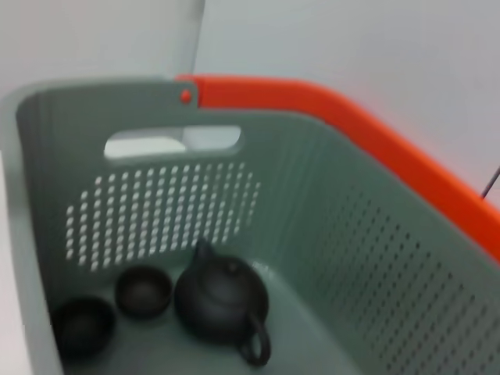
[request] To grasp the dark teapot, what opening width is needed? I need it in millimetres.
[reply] Approx. 82 millimeters.
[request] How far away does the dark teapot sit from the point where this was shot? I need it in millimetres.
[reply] Approx. 389 millimeters.
